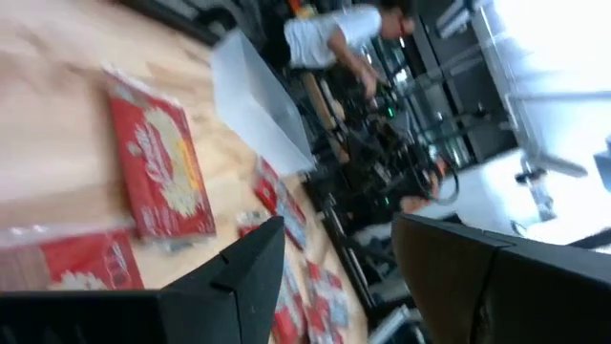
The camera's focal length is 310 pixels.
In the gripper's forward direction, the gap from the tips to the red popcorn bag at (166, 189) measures 6.9 in.
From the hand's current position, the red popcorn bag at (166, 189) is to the left.
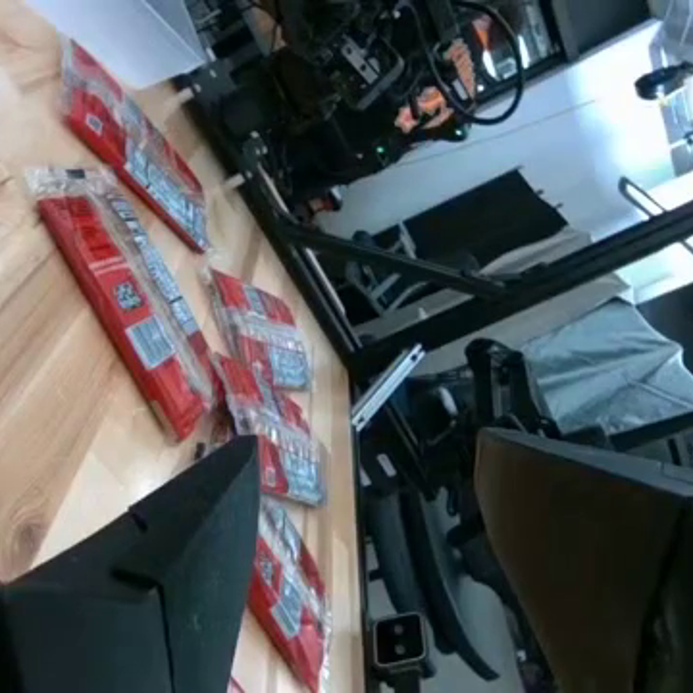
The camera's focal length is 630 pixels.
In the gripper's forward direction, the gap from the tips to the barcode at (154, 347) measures 10.8 in.
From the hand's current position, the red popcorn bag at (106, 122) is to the left.
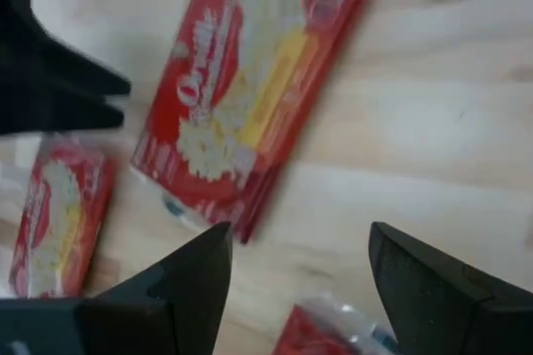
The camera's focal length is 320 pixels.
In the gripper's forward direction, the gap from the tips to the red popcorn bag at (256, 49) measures 2.6 in.
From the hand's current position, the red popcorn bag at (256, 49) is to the left.
